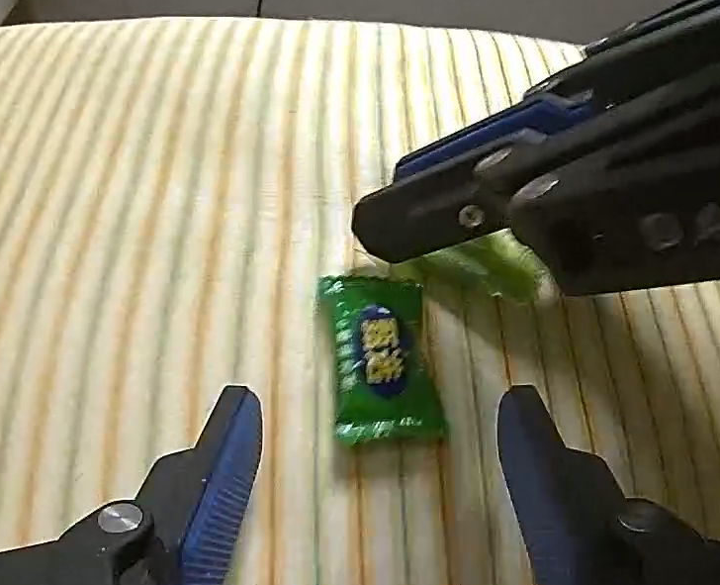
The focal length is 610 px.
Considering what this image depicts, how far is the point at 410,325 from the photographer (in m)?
0.15

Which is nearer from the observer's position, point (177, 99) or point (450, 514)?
point (450, 514)

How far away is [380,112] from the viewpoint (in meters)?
0.19

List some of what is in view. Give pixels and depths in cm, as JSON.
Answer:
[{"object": "striped cushion", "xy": [215, 201], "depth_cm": 16.8}, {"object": "green snack packet", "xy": [381, 364], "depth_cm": 13.9}]

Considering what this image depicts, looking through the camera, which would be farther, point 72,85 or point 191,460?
point 72,85

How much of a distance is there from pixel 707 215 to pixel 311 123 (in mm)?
140

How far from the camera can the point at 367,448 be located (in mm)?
133

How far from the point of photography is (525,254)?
0.494 ft

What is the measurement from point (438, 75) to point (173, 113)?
9.3cm

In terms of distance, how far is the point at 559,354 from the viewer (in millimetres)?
150

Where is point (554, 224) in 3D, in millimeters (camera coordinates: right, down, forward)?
(29, -10, 88)

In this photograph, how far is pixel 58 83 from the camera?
0.19m

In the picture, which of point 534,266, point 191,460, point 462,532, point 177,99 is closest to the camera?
point 191,460

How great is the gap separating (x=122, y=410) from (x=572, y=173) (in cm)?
10.9

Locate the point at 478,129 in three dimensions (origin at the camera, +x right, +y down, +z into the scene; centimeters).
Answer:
(2.8, -3.9, 13.9)

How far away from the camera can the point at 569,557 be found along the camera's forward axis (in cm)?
7.6

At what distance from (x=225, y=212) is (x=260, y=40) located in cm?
8.3

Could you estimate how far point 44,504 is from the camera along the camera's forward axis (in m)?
0.12
